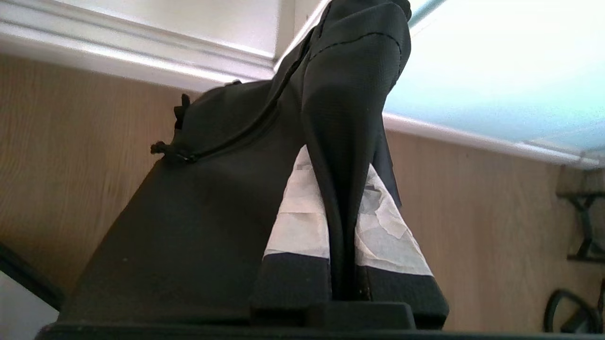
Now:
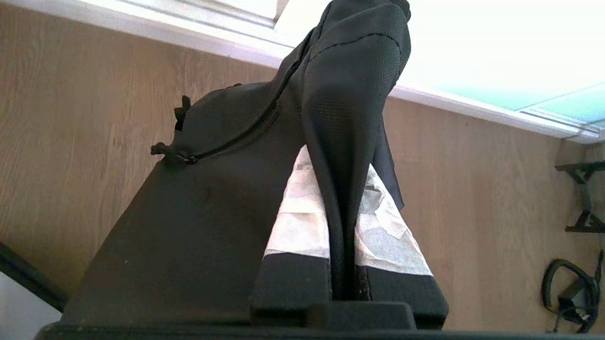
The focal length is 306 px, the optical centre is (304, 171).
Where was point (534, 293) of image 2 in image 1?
[536, 324]
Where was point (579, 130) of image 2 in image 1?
[579, 158]
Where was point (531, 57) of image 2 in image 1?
[532, 99]
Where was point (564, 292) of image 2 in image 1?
[566, 323]
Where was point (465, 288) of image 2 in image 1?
[467, 324]
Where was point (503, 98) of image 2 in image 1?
[503, 131]
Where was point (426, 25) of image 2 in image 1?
[426, 73]
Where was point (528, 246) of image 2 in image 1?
[529, 278]
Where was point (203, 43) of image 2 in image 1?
[202, 85]
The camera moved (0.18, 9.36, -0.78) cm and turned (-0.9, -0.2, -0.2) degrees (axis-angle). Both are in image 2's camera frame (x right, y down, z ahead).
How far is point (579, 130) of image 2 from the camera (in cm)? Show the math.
Same point in image 1: (579, 158)
Lens distortion: small
Without the rotation = (579, 158) rotated by (0.9, 0.2, 0.2) degrees = (581, 154)
Shift in y = 154 - 130 = 24 px
Pixels from centre = 154 - 171 = -17 px
Depth = (focal length · move down - pixels from centre · move ahead) / shift = (306 · 9.36 - (-17) · (-0.78)) / 24 = (2864.16 - 13.26) / 24 = 2850.9 / 24 = 118.8 cm
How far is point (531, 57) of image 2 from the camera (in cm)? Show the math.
Same point in image 1: (532, 99)
Lens distortion: small
Without the rotation = (532, 99) rotated by (0.9, 0.2, 0.2) degrees = (535, 95)
Shift in y = 95 - 57 = 38 px
Pixels from centre = 95 - 171 = -76 px
Depth = (focal length · move down - pixels from centre · move ahead) / shift = (306 · 9.36 - (-76) · (-0.78)) / 38 = (2864.16 - 59.28) / 38 = 2804.88 / 38 = 73.8 cm
